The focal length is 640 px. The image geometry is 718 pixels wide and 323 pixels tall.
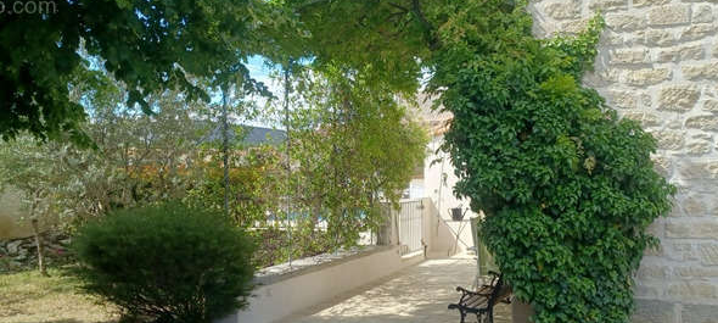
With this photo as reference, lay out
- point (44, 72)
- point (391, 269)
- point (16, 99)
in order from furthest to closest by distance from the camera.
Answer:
1. point (391, 269)
2. point (16, 99)
3. point (44, 72)

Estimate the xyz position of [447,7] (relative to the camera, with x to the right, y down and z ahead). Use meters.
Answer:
(0.68, -1.18, 4.99)

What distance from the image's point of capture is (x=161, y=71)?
3974 mm

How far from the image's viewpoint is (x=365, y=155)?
28.0 ft

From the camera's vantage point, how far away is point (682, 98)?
15.4ft

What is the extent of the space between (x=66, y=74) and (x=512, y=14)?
3.21 metres

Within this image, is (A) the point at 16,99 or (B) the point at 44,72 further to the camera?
(A) the point at 16,99

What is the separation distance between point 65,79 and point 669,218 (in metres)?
4.39

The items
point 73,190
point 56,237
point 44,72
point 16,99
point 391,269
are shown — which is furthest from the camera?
point 56,237

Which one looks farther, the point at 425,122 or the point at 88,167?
the point at 425,122

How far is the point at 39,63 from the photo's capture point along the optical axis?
3.27m

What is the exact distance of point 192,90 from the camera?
4.21 metres

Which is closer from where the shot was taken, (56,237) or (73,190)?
(73,190)

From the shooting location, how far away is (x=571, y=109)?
4.43 meters

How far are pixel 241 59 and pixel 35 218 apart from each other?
630 cm

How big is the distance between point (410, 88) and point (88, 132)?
4272 mm

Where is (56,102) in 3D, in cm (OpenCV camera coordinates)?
(-210, -41, 437)

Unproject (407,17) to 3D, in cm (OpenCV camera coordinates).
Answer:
(39, -117, 529)

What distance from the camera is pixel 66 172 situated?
8.32 m

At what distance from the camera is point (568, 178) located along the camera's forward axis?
4.45 meters

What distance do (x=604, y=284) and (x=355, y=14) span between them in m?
3.13

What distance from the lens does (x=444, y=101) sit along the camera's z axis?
190 inches

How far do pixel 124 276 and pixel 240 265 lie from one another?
0.99m
